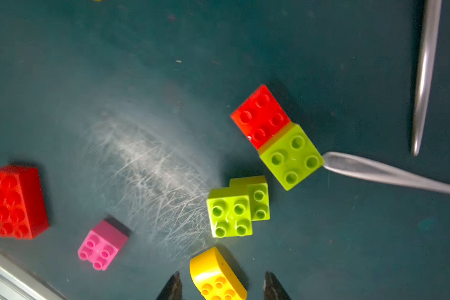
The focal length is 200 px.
[request] Which direction, as seen by the camera, would carry the long red eight-stud brick @ <16, 202> away from the glossy yellow round-topped plastic brick @ <217, 280> rather than toward it: right or left?
[reply] left
[request] As the camera sees it, on which side, left or right, is the red square four-stud brick @ <260, 115> free to be touched without a sideways swipe also catching the long red eight-stud brick @ <16, 202>?
[reply] right
[request] If a vertical line is drawn on the image halfway between the pink square brick @ <101, 245> and the lime green square four-stud brick @ <291, 156>, is the lime green square four-stud brick @ <291, 156> to its right or left?
[reply] right
[request] Would a line sliding down from the top of the photo reach the long red eight-stud brick @ <16, 202> before the red square four-stud brick @ <260, 115>?
[reply] no
[request] In a frame centered on the pink square brick @ <101, 245> with image x pointing right, is the x coordinate of the glossy yellow round-topped plastic brick @ <217, 280> negative or positive?
[reply] positive
